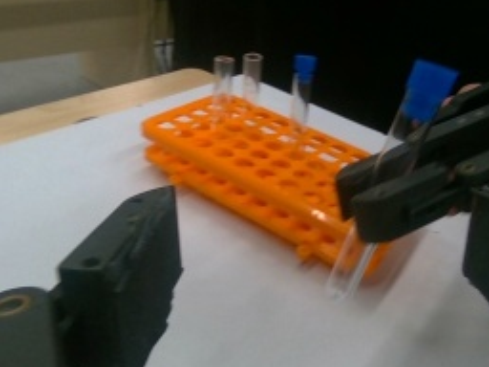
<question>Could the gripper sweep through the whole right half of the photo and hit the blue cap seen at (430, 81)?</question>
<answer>Yes</answer>
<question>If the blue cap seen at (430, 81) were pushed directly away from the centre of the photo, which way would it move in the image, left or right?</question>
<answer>Right</answer>
